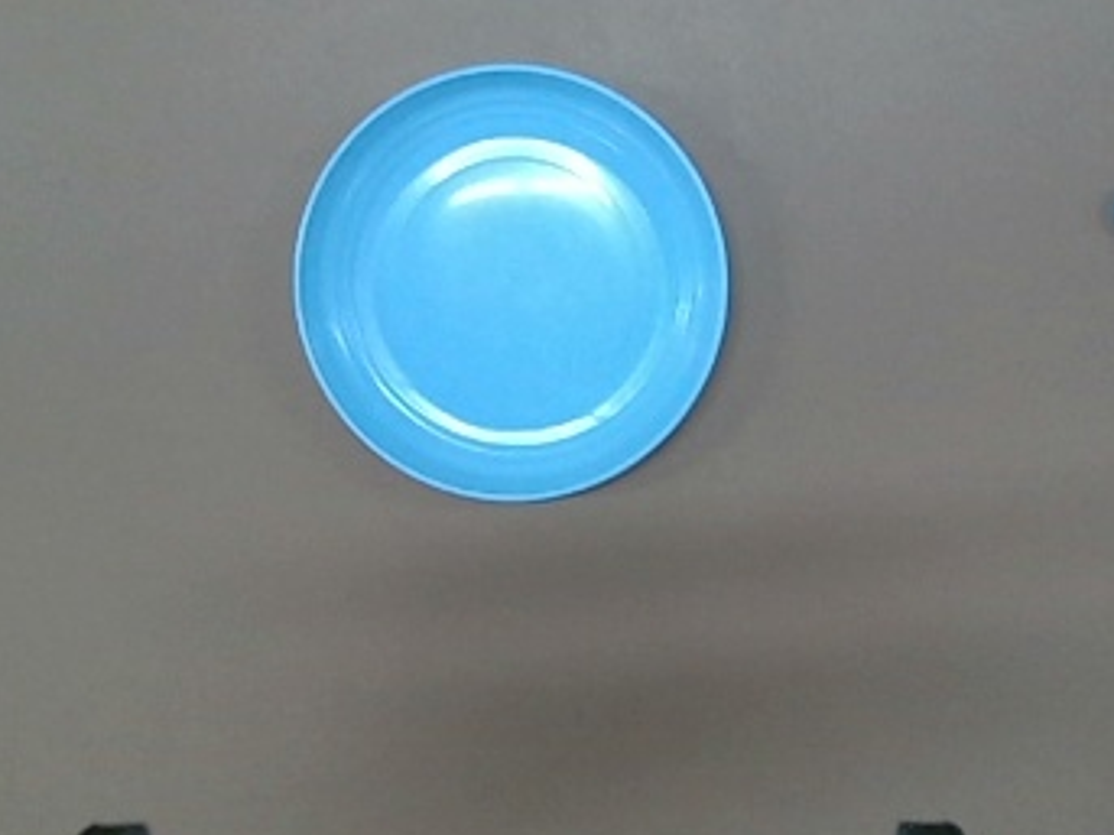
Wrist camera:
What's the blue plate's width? 19.6 cm.
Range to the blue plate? 58.5 cm.
